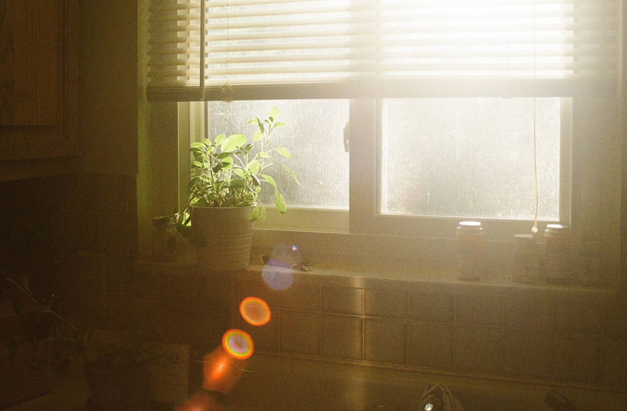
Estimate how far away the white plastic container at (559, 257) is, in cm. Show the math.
Opposite edges: (557, 223), (558, 283)
Real size ~ 14.0 cm
Size in pixels = sqrt((558 - 557)**2 + (283 - 223)**2) = 60 px
Focal length ~ 560 px
Distance from the camera = focal length * real size / size in pixels = 560 * 14.0 / 60 = 130.7 cm
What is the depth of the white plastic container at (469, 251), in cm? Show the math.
Opposite edges: (469, 221), (469, 280)
Real size ~ 14.6 cm
Size in pixels = 280 - 221 = 59 px
Distance from the camera = focal length * real size / size in pixels = 560 * 14.6 / 59 = 138.6 cm
